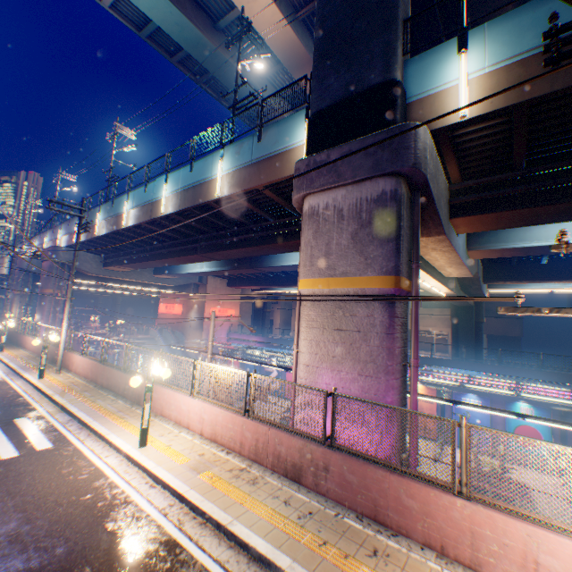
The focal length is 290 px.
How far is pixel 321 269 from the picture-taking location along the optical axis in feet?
29.0

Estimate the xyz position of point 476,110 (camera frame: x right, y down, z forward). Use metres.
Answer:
(4.96, -4.57, 7.44)

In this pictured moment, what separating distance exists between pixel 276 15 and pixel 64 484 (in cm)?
2529

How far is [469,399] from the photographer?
2362cm

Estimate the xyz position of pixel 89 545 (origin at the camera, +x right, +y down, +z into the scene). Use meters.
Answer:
(-3.32, 4.40, 4.84)

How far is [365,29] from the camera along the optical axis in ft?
29.6

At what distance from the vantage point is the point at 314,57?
10266 mm

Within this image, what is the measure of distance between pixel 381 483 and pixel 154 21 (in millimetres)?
27769

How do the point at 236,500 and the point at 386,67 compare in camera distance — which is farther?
the point at 386,67

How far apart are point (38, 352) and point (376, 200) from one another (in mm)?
25030

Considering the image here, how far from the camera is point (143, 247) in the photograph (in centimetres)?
2528

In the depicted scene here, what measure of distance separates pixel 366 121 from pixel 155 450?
11.2 meters

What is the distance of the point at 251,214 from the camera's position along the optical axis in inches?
635

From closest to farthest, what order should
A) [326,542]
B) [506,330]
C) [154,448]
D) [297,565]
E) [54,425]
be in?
[297,565]
[326,542]
[154,448]
[54,425]
[506,330]

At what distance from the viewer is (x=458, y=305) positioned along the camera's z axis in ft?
103

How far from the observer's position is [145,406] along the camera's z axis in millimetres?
8031

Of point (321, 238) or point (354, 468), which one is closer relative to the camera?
point (354, 468)

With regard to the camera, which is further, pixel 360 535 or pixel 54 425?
pixel 54 425

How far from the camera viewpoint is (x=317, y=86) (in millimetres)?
9930

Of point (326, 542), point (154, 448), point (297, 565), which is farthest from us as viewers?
point (154, 448)

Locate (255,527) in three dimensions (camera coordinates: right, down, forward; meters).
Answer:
(-0.56, 4.40, 5.20)

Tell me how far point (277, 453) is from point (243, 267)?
62.9 ft

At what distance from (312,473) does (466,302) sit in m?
27.2
